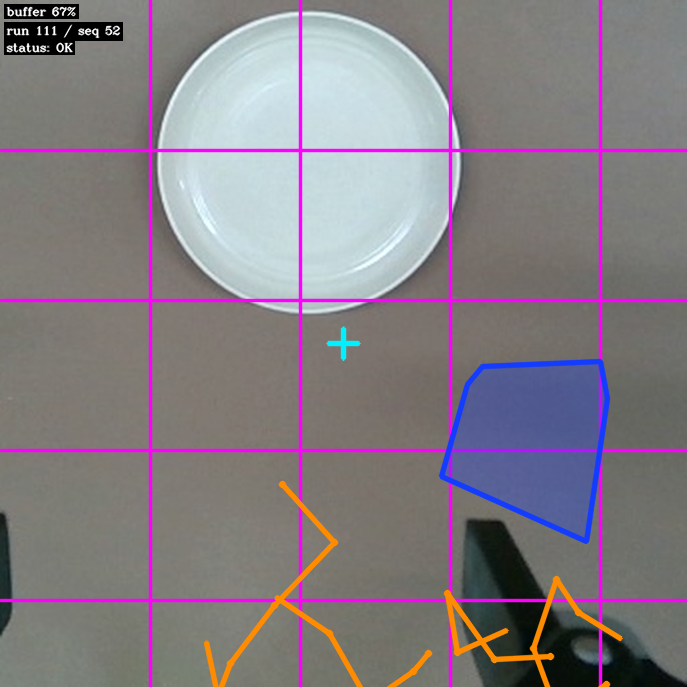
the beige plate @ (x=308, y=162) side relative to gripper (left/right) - Right.
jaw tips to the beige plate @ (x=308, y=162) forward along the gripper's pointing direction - 37 cm.
